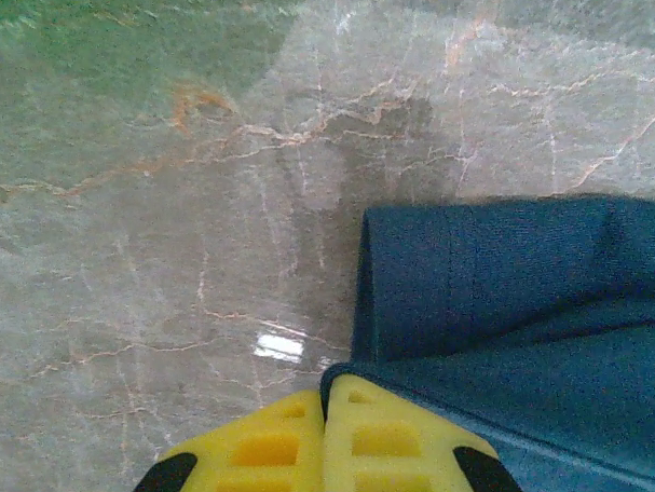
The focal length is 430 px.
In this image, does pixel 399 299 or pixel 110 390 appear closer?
pixel 399 299

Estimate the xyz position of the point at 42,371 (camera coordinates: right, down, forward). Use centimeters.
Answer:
(-9.9, 4.4, 14.5)

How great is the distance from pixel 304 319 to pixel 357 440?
0.203 feet

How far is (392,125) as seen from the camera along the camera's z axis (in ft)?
0.369

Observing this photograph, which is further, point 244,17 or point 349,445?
point 244,17

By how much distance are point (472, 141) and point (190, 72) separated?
0.078 metres

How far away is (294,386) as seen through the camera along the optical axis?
0.135 m

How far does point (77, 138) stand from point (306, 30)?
74 mm

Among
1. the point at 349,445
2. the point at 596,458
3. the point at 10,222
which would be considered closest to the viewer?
the point at 349,445

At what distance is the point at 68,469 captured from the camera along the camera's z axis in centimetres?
15.5

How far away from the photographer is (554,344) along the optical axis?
112 mm

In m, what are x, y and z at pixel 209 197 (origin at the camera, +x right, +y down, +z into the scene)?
(-0.034, -0.014, 0.123)

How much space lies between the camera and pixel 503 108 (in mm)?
109

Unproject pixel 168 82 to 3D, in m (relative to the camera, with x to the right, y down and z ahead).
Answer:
(-0.044, -0.045, 0.116)

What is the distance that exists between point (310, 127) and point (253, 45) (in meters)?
0.026

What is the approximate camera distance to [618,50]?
103 mm

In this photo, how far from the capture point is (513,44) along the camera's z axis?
0.344 ft

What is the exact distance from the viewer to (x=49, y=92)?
120 millimetres

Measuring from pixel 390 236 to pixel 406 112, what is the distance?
0.108 ft

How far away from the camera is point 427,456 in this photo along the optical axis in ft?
0.205

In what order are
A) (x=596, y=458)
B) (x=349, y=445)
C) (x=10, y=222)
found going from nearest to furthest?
1. (x=349, y=445)
2. (x=596, y=458)
3. (x=10, y=222)

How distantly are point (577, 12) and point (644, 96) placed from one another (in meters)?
0.027
